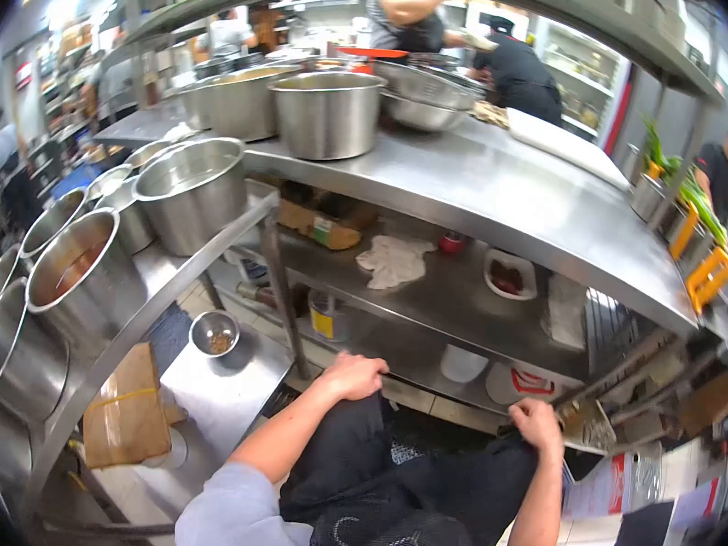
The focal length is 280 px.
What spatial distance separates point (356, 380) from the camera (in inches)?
17.62

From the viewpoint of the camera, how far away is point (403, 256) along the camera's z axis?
0.70 meters

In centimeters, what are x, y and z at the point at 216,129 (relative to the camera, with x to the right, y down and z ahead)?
(-27.6, -26.6, 42.7)

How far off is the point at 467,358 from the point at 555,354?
246 mm

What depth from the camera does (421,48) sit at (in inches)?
36.04

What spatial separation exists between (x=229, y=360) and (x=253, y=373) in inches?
3.84

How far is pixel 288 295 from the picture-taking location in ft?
2.01

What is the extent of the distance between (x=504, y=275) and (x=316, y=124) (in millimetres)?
575

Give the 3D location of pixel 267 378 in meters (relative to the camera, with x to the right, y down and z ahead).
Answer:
(-0.297, 0.322, 0.792)

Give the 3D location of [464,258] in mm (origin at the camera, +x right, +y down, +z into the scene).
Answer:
(265, -38, 720)

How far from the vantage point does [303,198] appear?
2.449 ft

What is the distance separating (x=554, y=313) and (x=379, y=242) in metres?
0.50

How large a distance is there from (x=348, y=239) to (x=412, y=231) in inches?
7.18

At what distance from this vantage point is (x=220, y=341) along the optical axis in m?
0.82

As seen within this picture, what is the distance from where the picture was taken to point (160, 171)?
321 mm

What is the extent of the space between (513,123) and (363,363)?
75.3cm

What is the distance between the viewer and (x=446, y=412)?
0.93m

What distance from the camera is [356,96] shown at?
35.0 centimetres
